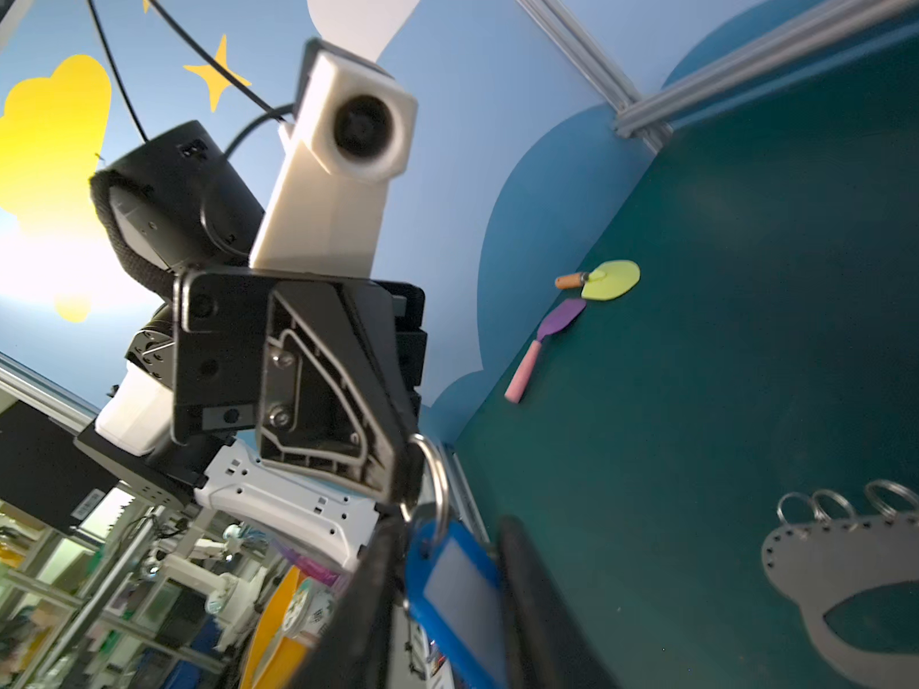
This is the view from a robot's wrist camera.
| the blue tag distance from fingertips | 0.014 meters. |
